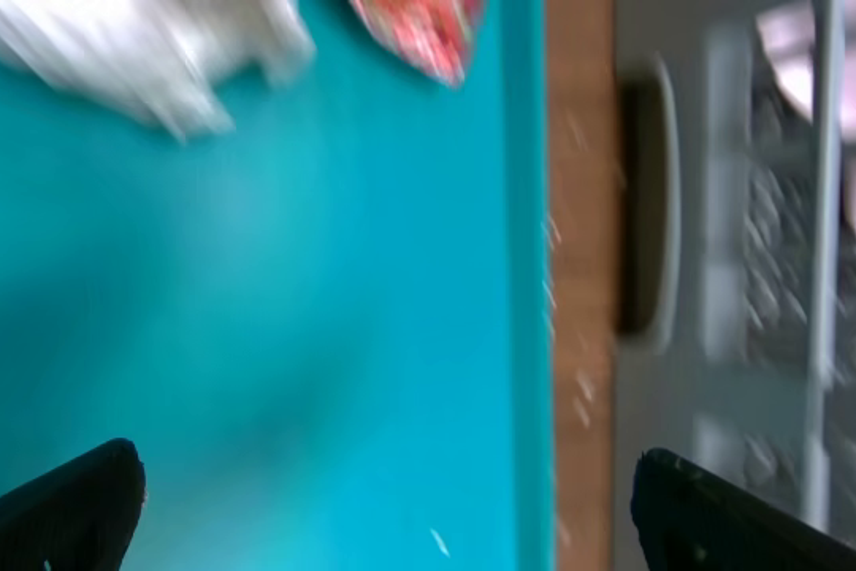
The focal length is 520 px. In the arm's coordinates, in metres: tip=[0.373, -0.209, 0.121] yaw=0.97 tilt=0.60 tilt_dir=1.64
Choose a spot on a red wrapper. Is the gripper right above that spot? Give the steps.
Red wrapper: at (420, 32)
Spot straight below the gripper: (239, 342)
Offset right in the image ≈ 0.075 m
Offset up in the image ≈ 0.129 m
Image right, in the arm's axes = (cos(yaw), sin(yaw)) = (cos(0.97), sin(0.97)) = (0.565, 0.825)
Image up, in the arm's axes = (-sin(yaw), cos(yaw)) = (-0.825, 0.565)
Move = offset right × image right + offset up × image up = 0.075 × (0.565, 0.825) + 0.129 × (-0.825, 0.565) = (-0.064, 0.135) m
Target = tip + move = (0.373, -0.209) + (-0.064, 0.135) = (0.309, -0.074) m
Distance to move = √((-0.064)² + 0.135²) = 0.149 m
Lined up (within 0.02 m)? 0.149 ≥ 0.02, so no
